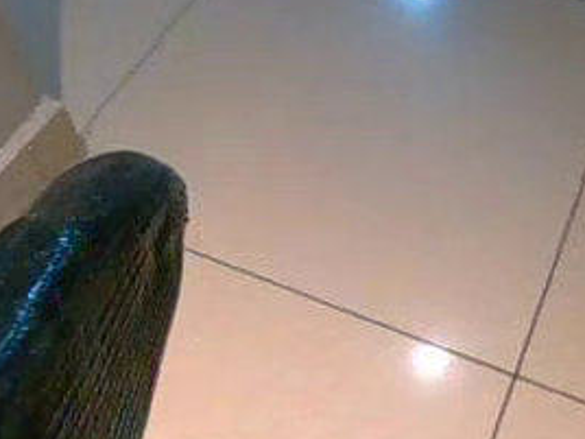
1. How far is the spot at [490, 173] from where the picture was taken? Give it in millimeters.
Estimated at 926 millimeters.
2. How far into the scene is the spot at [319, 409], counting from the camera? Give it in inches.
The camera is 31.7 inches from the spot at [319, 409].
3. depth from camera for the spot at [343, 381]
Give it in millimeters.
Looks like 817 millimeters.
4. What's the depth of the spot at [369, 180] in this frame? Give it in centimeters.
Its depth is about 93.2 centimeters.
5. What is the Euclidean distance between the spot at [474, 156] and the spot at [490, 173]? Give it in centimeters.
I get 2.7 centimeters.
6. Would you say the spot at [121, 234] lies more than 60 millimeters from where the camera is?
Yes
